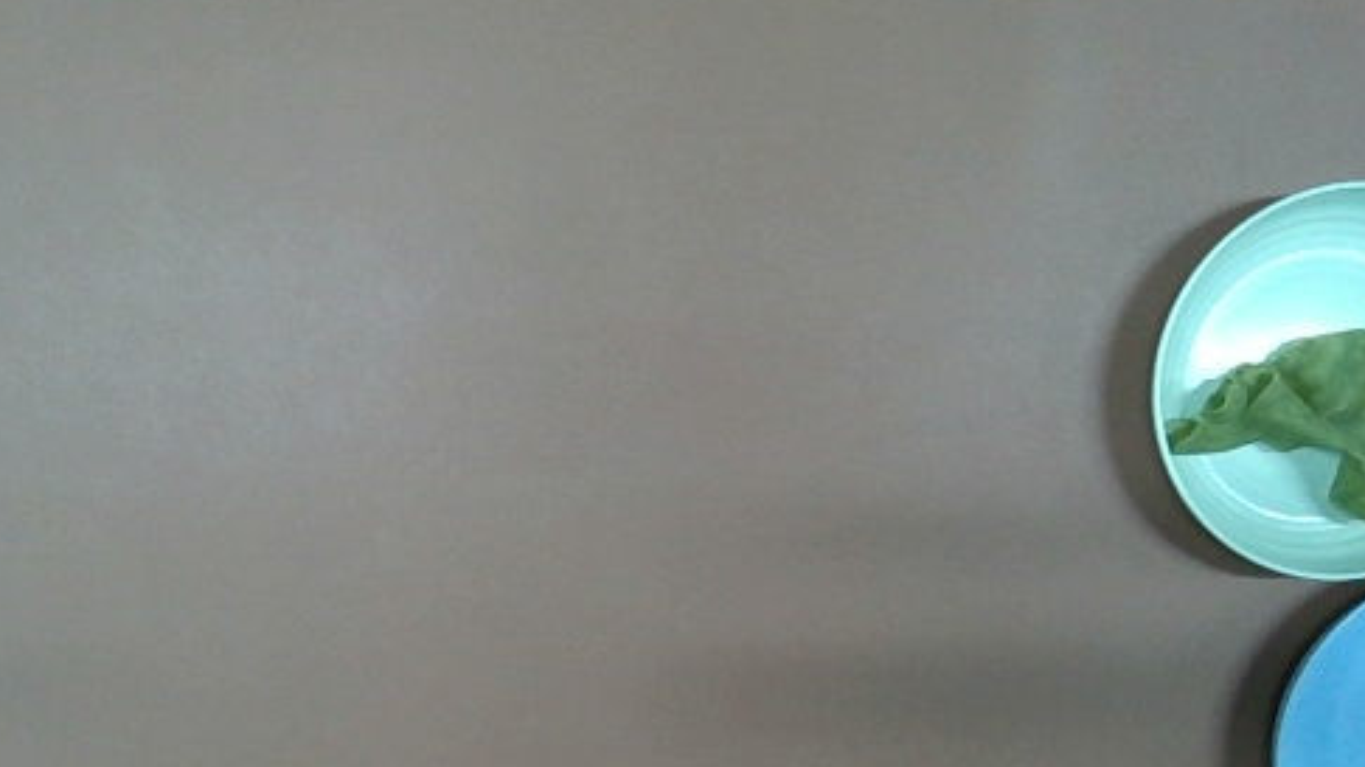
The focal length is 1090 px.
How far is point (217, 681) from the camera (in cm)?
57.9
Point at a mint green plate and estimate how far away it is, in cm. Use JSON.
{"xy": [1343, 254], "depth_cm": 55.7}
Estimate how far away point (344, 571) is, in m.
0.573
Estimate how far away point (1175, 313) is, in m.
0.547
